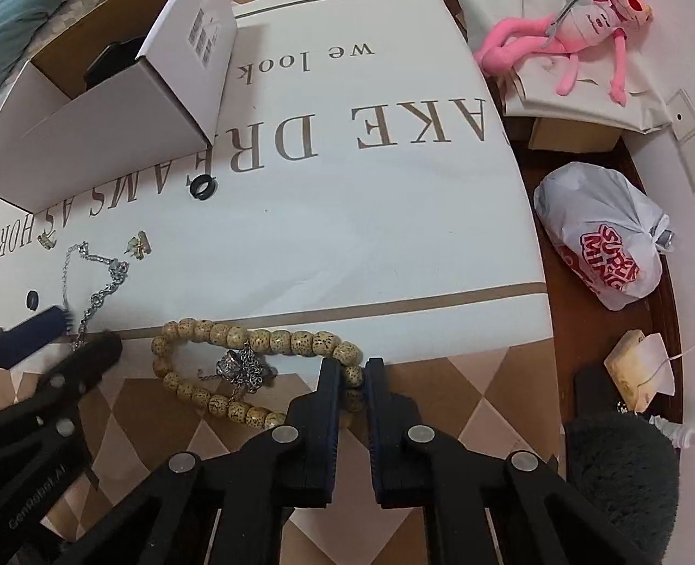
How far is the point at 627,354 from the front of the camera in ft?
1.420

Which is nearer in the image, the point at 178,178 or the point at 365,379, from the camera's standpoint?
the point at 365,379

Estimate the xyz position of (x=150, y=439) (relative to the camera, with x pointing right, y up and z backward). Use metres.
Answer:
(-0.097, -0.077, -0.131)

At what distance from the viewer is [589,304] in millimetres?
524

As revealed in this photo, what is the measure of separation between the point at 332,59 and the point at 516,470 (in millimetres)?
206

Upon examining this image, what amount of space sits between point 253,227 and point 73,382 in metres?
0.109

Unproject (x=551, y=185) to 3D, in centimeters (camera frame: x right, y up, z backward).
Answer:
(37.2, 17.7, -51.3)

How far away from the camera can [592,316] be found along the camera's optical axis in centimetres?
51.9

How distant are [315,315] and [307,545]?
0.347ft

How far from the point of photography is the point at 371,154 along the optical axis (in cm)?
14.7

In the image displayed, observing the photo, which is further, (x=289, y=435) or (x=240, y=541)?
(x=289, y=435)

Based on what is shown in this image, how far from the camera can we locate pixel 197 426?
131 millimetres

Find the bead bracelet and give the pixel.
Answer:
[255,336]

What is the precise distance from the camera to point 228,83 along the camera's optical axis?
0.168 m

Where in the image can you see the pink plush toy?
[576, 37]

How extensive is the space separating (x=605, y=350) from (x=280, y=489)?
68.2 centimetres

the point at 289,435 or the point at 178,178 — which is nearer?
the point at 289,435

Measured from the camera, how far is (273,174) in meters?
0.150

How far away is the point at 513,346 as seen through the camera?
4.92 inches
